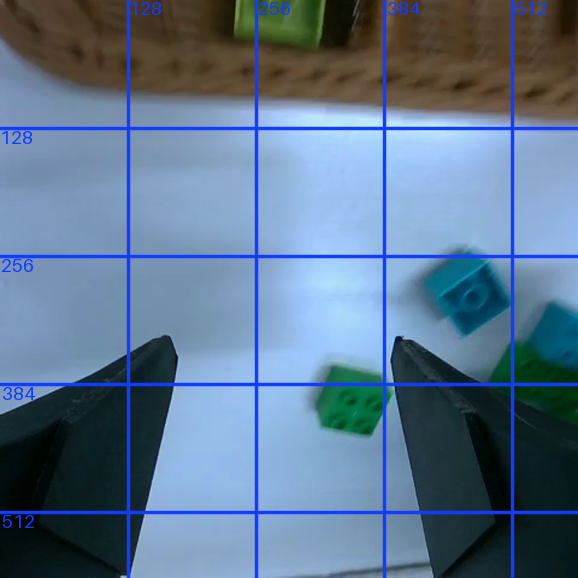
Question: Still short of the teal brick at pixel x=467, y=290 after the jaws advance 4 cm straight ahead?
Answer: yes

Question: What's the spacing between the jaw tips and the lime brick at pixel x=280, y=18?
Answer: about 12.1 cm

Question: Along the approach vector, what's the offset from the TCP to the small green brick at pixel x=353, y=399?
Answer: about 3.8 cm

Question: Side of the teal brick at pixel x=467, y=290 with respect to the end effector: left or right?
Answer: right

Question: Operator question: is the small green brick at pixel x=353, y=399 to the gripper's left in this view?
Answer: no

